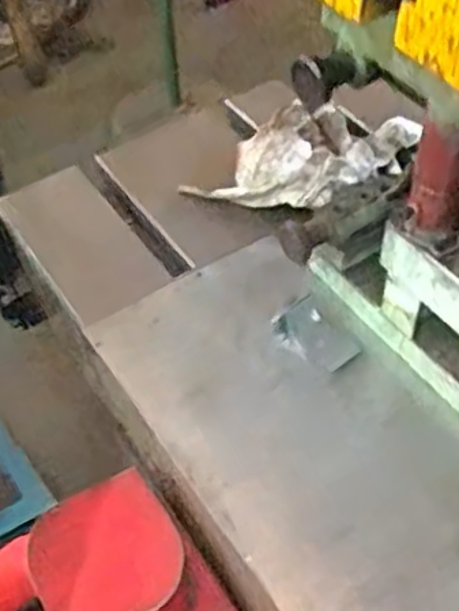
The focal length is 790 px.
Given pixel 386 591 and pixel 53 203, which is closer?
pixel 386 591

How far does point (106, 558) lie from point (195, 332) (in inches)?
9.21

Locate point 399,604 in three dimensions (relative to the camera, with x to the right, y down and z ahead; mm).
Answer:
(124, 220, 575)

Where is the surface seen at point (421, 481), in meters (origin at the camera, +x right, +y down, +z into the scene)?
(0.153, 0.142, 0.635)

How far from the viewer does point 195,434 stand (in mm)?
684

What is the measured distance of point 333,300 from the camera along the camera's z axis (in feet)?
2.554

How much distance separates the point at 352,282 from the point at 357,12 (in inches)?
15.83

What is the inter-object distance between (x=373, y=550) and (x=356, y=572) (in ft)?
0.077

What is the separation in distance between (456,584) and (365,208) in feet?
1.078

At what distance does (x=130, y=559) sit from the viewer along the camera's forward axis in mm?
607

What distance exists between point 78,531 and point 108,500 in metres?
0.035

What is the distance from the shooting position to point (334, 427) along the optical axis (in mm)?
671

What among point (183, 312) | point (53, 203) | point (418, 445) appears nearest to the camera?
point (418, 445)

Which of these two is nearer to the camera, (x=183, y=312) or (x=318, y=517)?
(x=318, y=517)

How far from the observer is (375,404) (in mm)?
683

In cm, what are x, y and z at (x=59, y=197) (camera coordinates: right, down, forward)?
(-19.8, -12.3, 92.0)

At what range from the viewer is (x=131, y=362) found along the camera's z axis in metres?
0.742

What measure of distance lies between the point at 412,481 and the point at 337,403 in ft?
0.305

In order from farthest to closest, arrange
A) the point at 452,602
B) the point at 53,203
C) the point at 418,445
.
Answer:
the point at 53,203
the point at 418,445
the point at 452,602

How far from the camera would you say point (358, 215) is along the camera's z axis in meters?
0.725

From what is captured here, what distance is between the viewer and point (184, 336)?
2.465 ft

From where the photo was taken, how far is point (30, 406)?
7.048ft

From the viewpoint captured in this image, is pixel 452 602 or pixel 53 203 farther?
pixel 53 203
